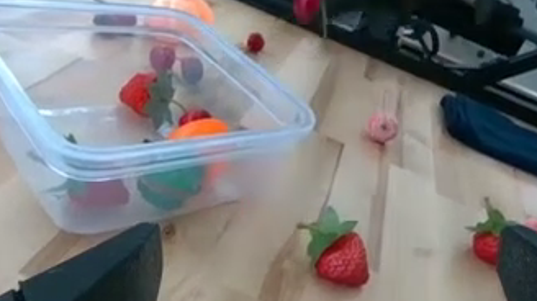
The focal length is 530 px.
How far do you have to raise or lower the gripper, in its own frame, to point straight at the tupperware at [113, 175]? It's 0.044 metres down in the gripper's frame.
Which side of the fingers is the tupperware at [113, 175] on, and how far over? Just about 0.096 metres left.
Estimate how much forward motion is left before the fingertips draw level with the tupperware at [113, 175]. Still 0.149 metres.
